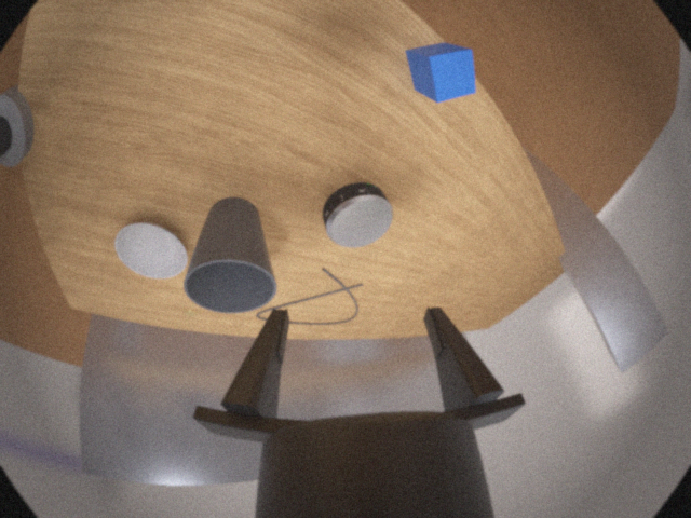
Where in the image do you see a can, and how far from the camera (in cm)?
(356, 215), 28.0 cm

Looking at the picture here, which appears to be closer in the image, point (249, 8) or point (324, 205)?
point (249, 8)

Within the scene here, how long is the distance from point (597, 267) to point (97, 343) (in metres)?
1.64

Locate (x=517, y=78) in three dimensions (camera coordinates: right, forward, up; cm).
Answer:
(91.1, 84.9, 95.6)

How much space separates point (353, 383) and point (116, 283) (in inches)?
30.30

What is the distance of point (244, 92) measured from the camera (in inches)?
6.77

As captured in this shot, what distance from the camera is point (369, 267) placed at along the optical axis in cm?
43.4

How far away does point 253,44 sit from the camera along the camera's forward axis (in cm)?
14.0

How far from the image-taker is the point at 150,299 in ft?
1.13

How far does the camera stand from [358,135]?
0.24 meters

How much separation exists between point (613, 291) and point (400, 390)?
951 mm

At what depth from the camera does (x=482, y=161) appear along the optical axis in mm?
301

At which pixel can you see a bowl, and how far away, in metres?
[150,250], 0.265 metres

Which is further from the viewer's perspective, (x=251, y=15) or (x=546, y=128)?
(x=546, y=128)

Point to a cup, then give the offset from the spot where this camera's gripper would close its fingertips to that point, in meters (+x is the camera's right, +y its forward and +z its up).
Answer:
(231, 243), offset (-0.105, 0.076, 0.042)

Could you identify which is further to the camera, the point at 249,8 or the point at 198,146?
the point at 198,146

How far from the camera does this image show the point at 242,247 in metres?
0.20

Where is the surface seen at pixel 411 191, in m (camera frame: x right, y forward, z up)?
(0.089, 0.319, 0.090)

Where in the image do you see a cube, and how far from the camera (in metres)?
(442,71), 0.156 metres

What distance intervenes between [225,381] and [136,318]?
30.6 centimetres

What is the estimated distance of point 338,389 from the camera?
75.9cm
